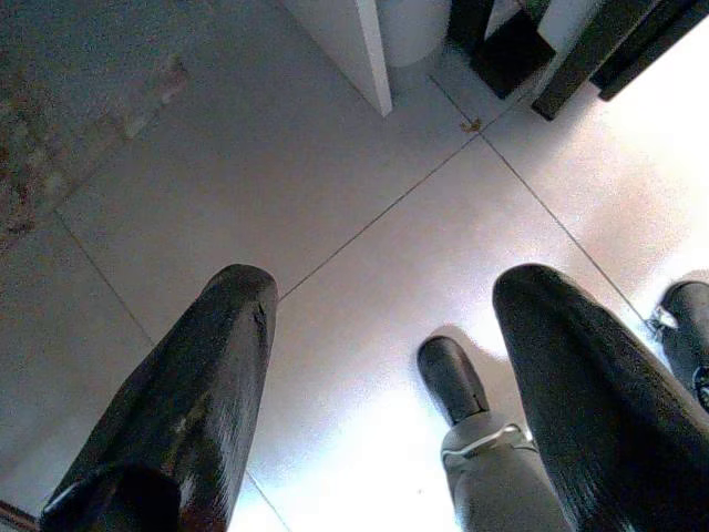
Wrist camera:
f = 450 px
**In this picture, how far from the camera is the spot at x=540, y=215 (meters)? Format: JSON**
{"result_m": 0.609}

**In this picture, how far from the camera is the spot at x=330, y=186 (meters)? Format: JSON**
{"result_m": 0.645}

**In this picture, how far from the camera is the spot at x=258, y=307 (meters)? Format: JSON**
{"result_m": 0.085}

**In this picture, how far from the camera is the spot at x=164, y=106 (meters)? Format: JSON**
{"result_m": 0.683}

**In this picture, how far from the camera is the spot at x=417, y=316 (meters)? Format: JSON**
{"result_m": 0.627}

